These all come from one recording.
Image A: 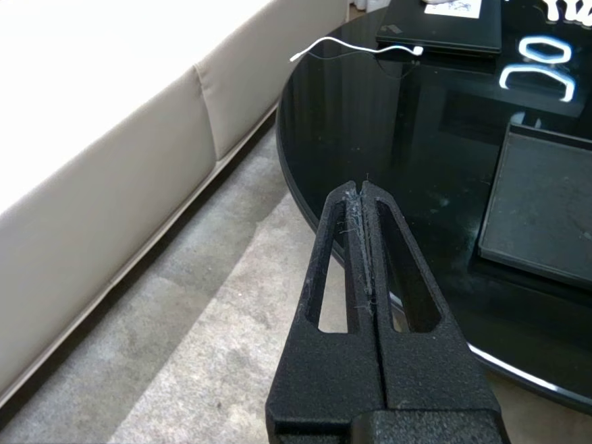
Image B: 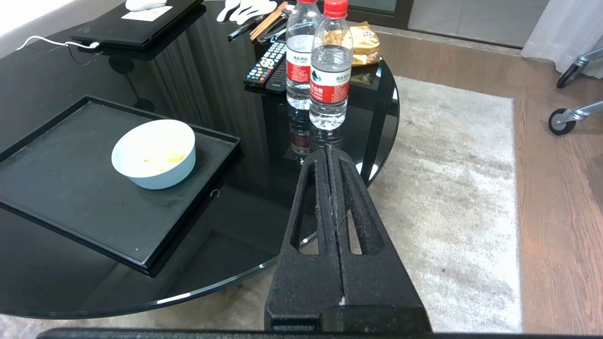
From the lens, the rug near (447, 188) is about 1.040 m away.
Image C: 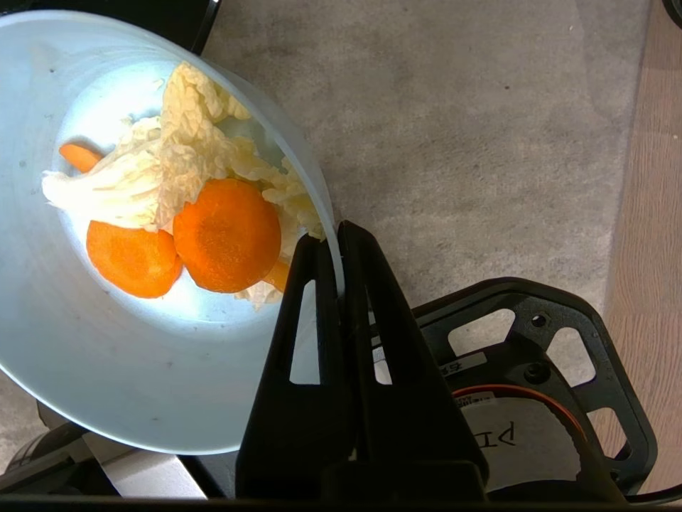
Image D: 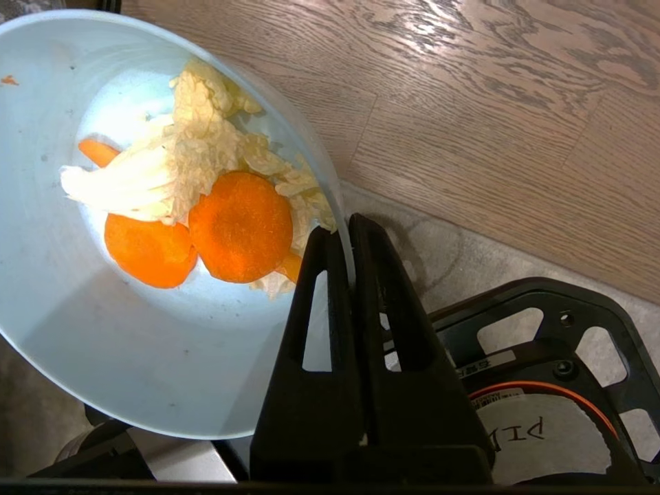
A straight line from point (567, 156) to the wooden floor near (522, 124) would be 0.090 m long.
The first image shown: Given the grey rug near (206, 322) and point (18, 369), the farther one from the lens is the grey rug near (206, 322).
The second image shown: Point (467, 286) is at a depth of 0.822 m.
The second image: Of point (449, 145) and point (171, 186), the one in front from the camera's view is point (171, 186).
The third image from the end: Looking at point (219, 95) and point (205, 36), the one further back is point (205, 36).
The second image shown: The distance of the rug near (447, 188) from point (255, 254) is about 0.860 m.
